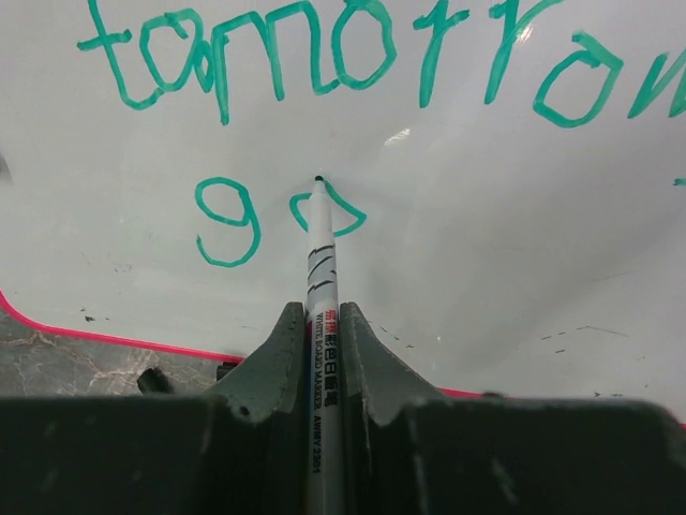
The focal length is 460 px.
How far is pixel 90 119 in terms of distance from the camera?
177mm

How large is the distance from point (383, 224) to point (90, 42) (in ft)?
0.41

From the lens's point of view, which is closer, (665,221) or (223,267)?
(665,221)

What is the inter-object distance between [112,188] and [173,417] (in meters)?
0.19

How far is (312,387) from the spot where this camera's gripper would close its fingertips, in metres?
0.05

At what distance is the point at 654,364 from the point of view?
23.5 centimetres

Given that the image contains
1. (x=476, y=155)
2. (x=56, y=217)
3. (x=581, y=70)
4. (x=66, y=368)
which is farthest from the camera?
(x=66, y=368)

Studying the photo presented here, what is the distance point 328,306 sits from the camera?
134mm

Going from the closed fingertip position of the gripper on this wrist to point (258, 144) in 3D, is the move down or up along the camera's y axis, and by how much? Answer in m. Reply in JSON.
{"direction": "up", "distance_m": 0.061}

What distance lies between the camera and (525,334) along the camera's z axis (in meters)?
0.23

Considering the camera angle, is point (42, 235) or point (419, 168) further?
point (42, 235)

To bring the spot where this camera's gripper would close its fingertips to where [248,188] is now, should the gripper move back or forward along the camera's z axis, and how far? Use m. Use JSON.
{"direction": "forward", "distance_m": 0.040}

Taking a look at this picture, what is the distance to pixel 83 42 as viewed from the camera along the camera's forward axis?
0.517ft

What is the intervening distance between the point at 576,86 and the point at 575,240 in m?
0.07

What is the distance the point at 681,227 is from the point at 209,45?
186mm

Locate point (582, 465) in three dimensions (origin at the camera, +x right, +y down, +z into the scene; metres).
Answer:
(0.016, 0.014, 0.031)

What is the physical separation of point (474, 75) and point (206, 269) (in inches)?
5.78

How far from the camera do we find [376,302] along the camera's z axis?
22.5cm

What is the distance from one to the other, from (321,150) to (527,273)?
105 mm

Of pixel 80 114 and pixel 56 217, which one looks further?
pixel 56 217

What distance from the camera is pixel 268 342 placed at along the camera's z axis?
0.11 metres

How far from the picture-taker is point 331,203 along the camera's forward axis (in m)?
0.19

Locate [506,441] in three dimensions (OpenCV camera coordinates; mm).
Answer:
(11, 13, 32)

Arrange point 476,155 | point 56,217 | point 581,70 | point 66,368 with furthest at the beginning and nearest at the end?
point 66,368
point 56,217
point 476,155
point 581,70

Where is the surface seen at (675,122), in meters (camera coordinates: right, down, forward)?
(0.108, -0.044, 0.152)

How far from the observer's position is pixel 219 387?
0.08 meters

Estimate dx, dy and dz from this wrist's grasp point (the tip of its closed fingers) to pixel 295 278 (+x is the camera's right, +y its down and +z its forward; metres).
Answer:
(-0.017, -0.008, 0.072)
